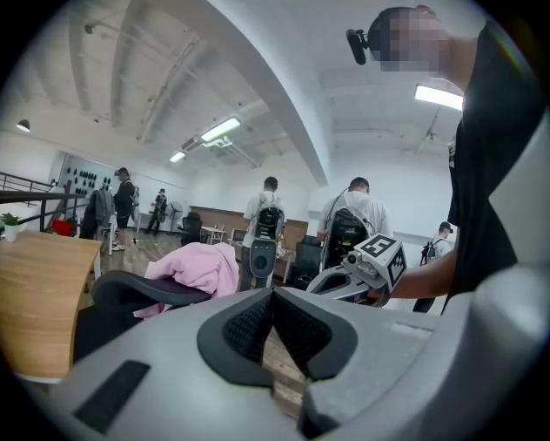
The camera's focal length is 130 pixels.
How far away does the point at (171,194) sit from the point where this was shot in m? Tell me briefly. 4.5 meters, roughly.
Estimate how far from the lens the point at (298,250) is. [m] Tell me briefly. It's about 2.3 meters away.
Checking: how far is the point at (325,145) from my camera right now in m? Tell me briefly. It's roughly 1.8 meters from the lens.
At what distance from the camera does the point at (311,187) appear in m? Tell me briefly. Looks like 2.7 meters.
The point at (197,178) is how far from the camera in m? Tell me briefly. Roughly 5.0 meters.
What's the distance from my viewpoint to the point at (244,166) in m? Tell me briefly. 3.8 meters.
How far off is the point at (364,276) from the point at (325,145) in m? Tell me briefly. Close to 2.2 meters.
